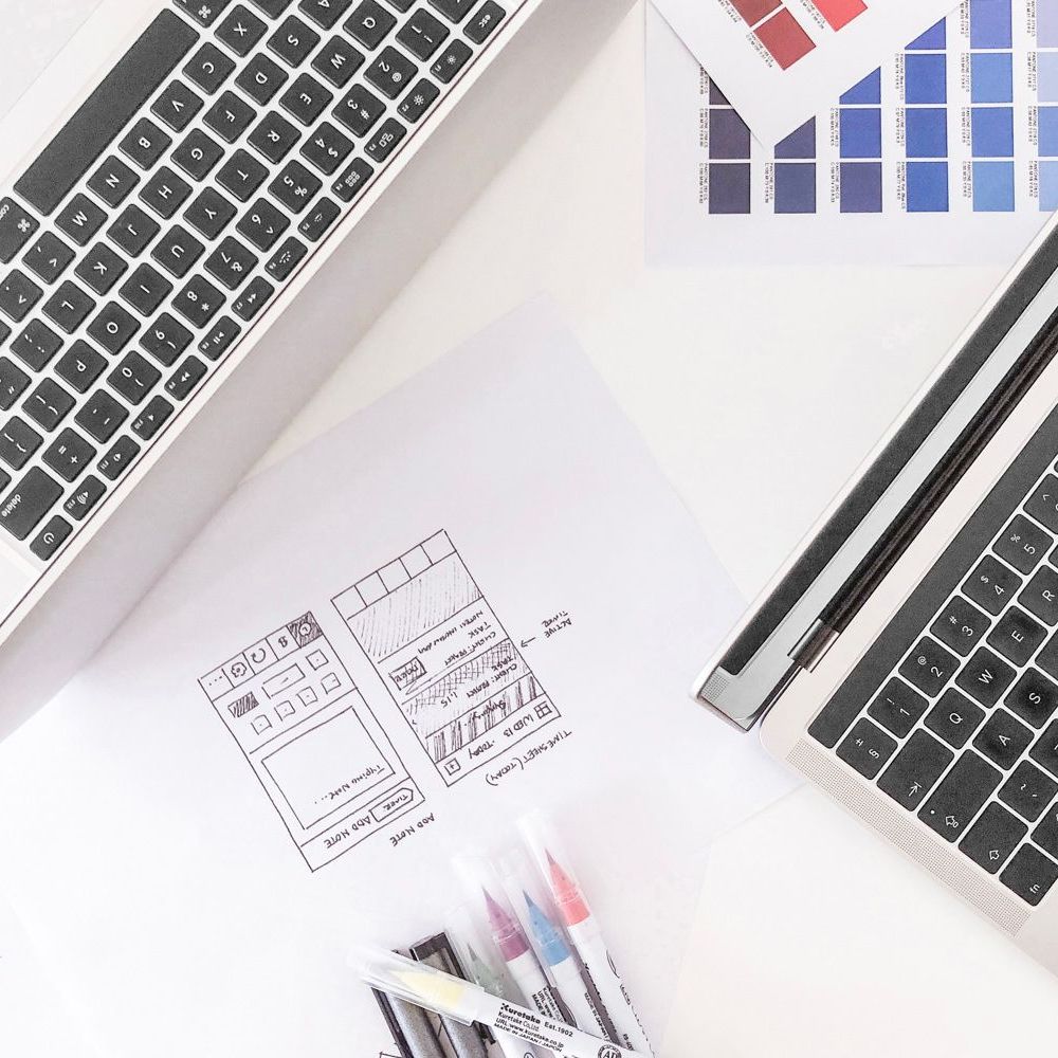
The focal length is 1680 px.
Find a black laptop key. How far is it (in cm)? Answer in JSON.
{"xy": [106, 112], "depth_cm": 64.0}
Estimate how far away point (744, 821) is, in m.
0.75
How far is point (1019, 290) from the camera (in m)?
0.72
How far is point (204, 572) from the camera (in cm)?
76.0
